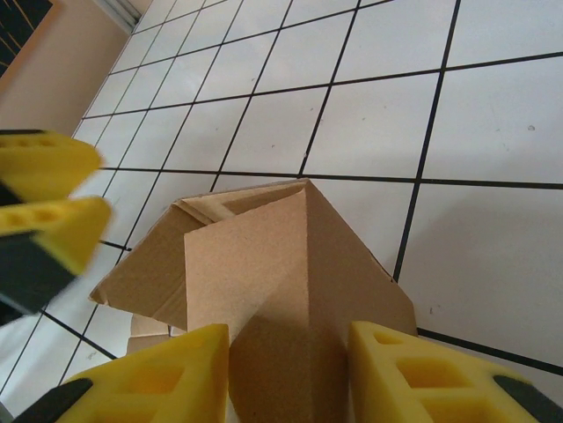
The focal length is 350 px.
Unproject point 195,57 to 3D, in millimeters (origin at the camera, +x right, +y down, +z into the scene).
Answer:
(-123, -227, 498)

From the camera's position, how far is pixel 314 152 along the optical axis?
30.6cm

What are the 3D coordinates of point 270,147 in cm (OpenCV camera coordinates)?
(-1.0, -6.5, 33.7)

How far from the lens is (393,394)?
60mm

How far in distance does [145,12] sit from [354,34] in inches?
21.36

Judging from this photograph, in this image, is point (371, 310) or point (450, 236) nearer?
point (371, 310)

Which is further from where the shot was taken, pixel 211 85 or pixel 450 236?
pixel 211 85

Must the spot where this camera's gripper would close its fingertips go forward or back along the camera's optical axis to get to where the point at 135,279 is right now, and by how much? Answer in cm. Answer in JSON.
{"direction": "forward", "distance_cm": 3.1}

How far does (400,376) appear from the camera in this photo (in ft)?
0.209

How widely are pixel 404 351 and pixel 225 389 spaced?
4.7 centimetres

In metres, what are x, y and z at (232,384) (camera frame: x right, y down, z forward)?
(-0.013, 0.044, 0.089)

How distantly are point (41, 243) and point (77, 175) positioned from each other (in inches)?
3.10

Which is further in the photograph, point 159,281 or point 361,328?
point 159,281

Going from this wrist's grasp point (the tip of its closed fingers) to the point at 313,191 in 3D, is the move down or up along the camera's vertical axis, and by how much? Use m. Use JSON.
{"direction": "up", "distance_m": 0.041}

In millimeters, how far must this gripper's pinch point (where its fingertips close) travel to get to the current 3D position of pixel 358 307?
29

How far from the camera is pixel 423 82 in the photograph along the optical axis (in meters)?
0.278

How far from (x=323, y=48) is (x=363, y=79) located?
7.8cm

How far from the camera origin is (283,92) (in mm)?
363

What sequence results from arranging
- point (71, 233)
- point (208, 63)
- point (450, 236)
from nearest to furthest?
point (71, 233) < point (450, 236) < point (208, 63)

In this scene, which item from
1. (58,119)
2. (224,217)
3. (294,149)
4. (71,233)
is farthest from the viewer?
(58,119)

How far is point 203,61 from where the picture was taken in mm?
482

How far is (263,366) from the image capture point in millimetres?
85

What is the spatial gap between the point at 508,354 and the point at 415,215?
0.095m

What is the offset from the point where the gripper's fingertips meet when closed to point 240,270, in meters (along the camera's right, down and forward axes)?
(-0.013, -0.019, 0.004)

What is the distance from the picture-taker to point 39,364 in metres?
0.377

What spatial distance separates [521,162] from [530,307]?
3.54 inches

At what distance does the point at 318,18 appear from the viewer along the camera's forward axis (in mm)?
388
